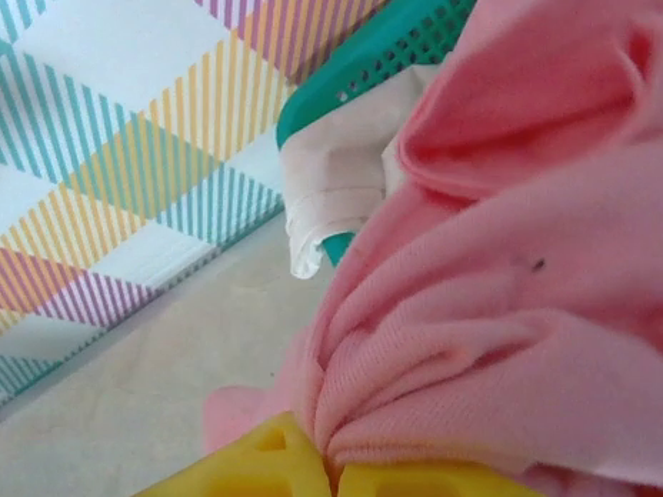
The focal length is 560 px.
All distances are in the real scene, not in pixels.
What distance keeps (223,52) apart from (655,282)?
313 mm

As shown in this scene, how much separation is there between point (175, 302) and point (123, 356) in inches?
3.27

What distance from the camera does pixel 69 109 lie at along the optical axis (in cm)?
35.0

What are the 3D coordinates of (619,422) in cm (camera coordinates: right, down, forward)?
(4.1, 2.4, 8.0)

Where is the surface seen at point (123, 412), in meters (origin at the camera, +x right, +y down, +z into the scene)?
(-0.203, 0.159, 0.546)

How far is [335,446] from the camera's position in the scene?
78mm

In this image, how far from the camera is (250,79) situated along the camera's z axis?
37.8cm

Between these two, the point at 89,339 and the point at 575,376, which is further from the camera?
the point at 89,339

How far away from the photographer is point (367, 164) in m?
0.356

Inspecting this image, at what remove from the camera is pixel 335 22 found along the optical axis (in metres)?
0.361

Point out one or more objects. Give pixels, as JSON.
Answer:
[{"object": "pink t-shirt", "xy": [560, 307]}]

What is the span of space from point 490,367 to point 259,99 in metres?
0.347

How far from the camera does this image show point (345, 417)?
0.082 meters

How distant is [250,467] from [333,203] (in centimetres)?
27.3

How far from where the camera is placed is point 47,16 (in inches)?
11.62

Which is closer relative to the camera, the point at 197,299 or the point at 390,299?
the point at 390,299

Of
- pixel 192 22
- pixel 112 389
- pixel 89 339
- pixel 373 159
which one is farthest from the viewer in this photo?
pixel 89 339

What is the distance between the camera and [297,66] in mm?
382
